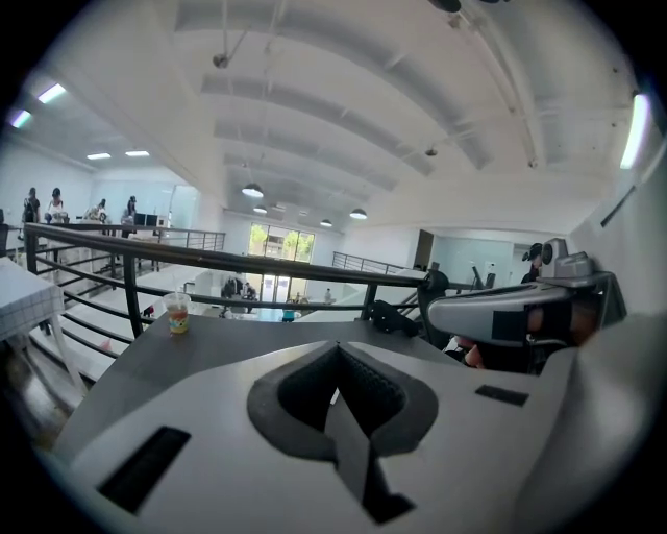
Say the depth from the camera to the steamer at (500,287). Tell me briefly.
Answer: I can't find the steamer in this picture.
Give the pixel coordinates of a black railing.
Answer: (208,252)
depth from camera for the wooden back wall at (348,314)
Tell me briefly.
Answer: I can't see the wooden back wall here.
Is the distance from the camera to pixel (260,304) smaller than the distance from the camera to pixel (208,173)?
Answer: yep
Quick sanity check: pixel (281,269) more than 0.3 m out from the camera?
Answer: yep
